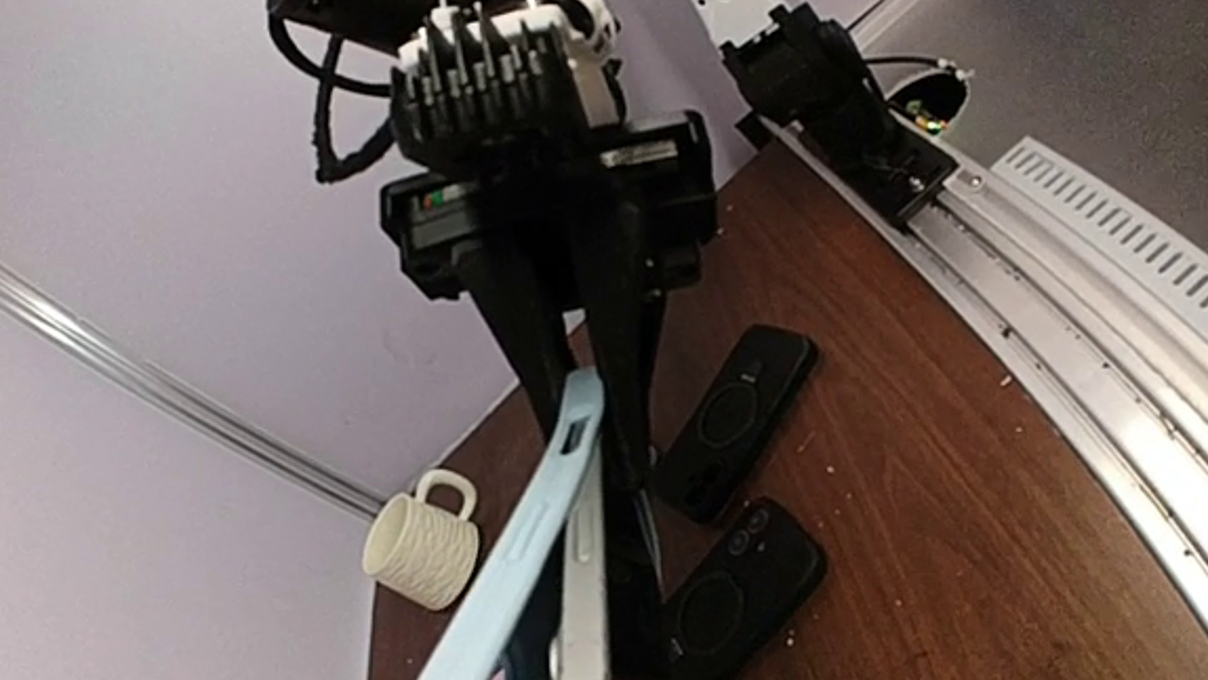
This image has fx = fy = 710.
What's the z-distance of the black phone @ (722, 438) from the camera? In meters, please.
From where the picture was taken, the black phone @ (722, 438) is about 0.491 m away.
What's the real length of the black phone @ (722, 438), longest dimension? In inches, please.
In real life, the black phone @ (722, 438) is about 5.9 in long.
